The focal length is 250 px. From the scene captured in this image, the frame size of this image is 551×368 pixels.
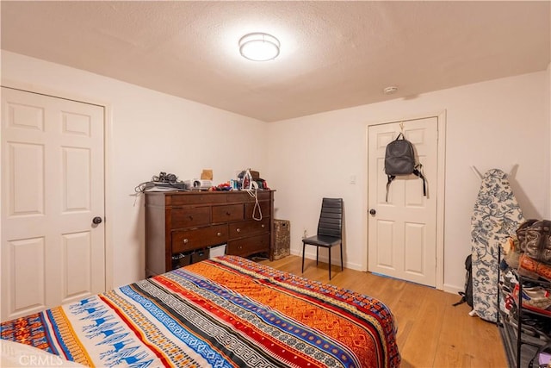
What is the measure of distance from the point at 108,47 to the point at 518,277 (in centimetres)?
322

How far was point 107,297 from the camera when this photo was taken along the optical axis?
1434mm

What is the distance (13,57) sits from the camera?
2.09 meters

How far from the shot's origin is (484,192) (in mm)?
2451

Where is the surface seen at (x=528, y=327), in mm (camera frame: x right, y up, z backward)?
(1487, -846, -1463)

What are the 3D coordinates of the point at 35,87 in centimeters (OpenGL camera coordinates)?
(-211, 85, -219)

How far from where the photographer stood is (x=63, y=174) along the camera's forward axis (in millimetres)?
2367

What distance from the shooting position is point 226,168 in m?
3.90

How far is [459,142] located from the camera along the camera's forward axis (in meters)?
2.79

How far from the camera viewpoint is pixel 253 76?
2.53 meters

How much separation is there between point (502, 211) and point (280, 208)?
118 inches

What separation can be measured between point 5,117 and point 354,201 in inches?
149

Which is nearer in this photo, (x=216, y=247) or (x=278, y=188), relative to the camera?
(x=216, y=247)

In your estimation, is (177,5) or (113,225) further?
(113,225)

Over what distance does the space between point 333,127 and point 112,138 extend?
2883 millimetres

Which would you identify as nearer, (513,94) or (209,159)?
(513,94)

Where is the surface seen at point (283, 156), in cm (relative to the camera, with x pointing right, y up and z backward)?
(14, 49, -439)

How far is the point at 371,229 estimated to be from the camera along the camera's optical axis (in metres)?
3.46

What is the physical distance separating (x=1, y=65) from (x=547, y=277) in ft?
13.2

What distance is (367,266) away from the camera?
350cm

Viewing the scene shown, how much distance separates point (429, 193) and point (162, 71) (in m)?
3.26

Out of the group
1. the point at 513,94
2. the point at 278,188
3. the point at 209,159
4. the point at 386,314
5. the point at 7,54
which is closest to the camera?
the point at 386,314

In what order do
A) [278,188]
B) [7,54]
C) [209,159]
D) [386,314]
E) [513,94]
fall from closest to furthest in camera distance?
[386,314] < [7,54] < [513,94] < [209,159] < [278,188]
